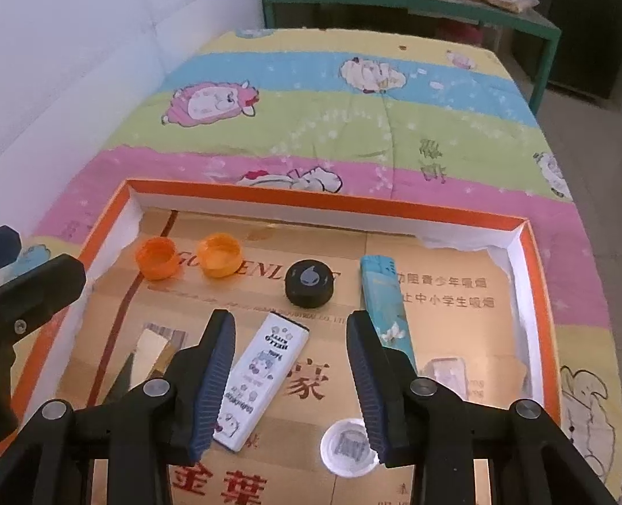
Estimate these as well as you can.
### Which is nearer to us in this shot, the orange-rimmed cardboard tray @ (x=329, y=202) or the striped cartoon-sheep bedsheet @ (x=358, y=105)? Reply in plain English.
The orange-rimmed cardboard tray, it seems.

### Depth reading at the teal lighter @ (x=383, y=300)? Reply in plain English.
Depth: 20 centimetres.

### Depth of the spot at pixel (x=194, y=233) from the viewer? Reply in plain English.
25 centimetres.

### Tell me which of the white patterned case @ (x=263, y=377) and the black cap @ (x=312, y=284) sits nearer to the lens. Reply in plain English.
The white patterned case is the nearer one.

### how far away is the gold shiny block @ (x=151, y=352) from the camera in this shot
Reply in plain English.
Roughly 17 centimetres.

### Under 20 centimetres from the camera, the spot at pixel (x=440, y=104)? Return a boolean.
false

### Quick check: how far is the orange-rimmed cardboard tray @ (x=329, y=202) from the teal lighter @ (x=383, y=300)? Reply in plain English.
Looks like 7 centimetres.

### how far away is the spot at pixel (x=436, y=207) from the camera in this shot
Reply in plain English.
Depth: 22 centimetres.

